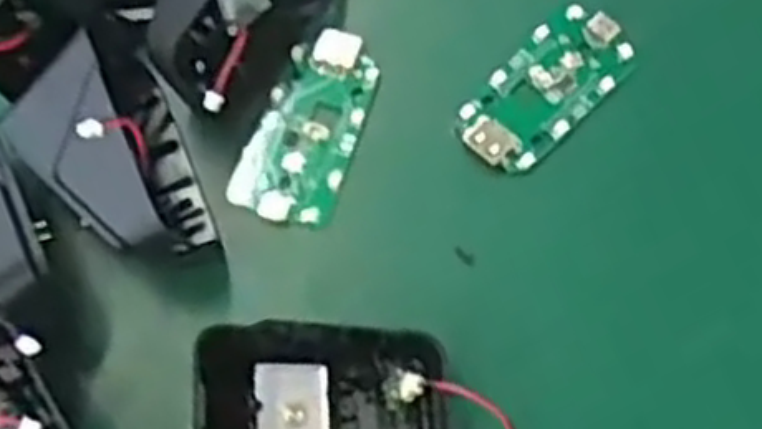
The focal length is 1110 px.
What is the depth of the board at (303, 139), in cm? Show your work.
Edges: (355, 34), (268, 221)
Real size ≈ 6.5 cm
Size in pixels = √((355 - 268)² + (221 - 34)²) = 206 px
Distance from the camera = focal length × real size / size in pixels = 1110 × 6.5 / 206 = 35.0 cm
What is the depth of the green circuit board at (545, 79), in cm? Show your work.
Edges: (613, 18), (476, 156)
Real size ≈ 6.3 cm
Size in pixels = √((613 - 476)² + (156 - 18)²) = 194 px
Distance from the camera = focal length × real size / size in pixels = 1110 × 6.3 / 194 = 36.0 cm
